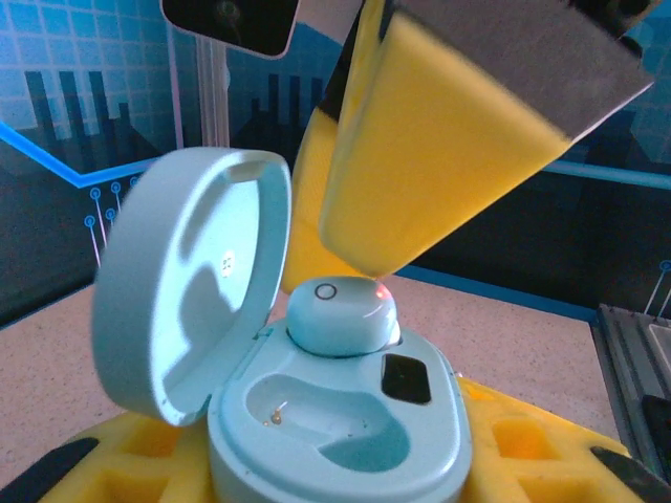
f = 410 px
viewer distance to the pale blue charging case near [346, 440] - 5.9 cm.
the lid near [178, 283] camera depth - 6.6 cm.
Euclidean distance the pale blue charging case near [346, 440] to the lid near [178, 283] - 3.6 cm.
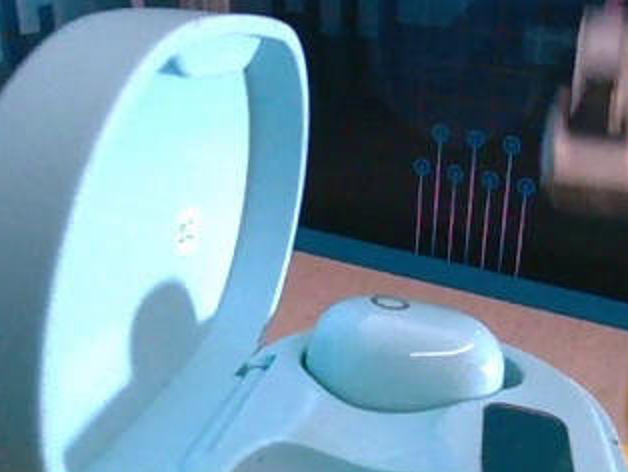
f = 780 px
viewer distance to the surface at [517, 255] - 76.3 cm.
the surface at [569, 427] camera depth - 8.4 cm.
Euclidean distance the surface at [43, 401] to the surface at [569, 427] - 5.4 cm.
